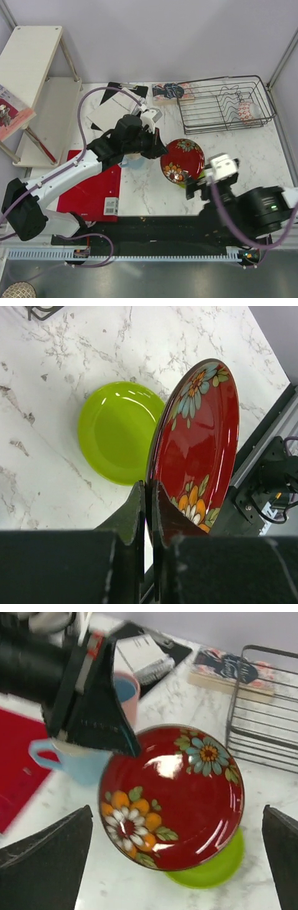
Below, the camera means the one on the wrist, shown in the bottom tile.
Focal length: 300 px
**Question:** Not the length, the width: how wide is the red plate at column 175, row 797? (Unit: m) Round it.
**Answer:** 0.16 m

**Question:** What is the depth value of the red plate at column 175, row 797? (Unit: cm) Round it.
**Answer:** 34 cm

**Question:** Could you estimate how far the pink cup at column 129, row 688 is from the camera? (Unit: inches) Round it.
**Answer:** 20 in

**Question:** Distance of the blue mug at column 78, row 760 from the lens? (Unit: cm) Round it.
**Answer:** 44 cm

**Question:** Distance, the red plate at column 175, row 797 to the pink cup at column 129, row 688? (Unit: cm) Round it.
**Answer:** 27 cm

